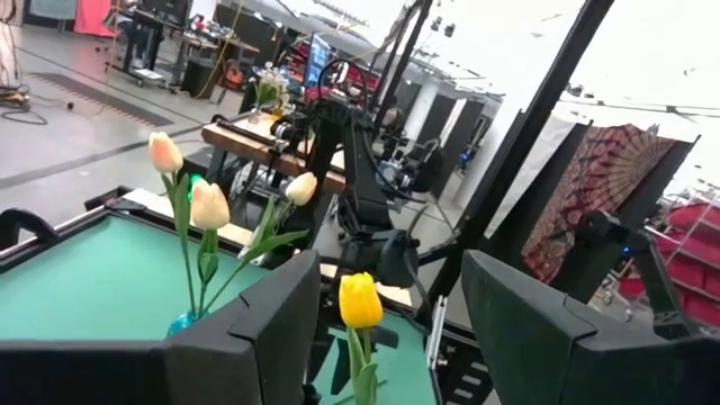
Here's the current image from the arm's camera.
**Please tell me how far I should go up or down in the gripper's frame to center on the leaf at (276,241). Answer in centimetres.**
down: 16.1cm

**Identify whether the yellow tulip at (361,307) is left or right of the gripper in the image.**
left

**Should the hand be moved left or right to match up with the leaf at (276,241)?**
left

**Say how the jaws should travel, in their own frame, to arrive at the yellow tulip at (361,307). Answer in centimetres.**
left: 1.1cm, down: 12.7cm and forward: 15.8cm

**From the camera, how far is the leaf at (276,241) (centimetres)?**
49.8cm

